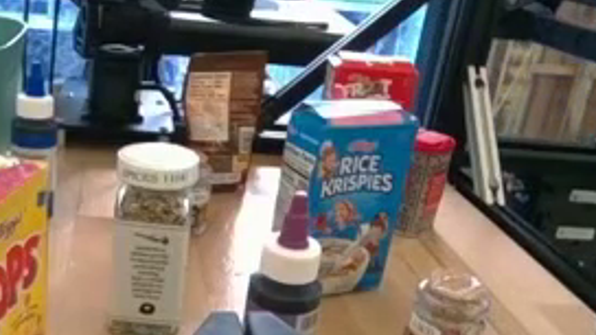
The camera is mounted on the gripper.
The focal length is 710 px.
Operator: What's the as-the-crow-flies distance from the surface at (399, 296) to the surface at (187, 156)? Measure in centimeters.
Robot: It comes to 20.3cm.
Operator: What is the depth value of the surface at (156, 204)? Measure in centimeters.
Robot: 38.0cm from the camera.
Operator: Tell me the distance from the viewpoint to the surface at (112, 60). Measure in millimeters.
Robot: Depth: 705mm.
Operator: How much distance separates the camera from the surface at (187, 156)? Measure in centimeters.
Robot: I'd estimate 39.6cm.
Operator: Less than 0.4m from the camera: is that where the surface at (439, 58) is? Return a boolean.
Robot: False
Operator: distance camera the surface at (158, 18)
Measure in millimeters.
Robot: Depth: 694mm.
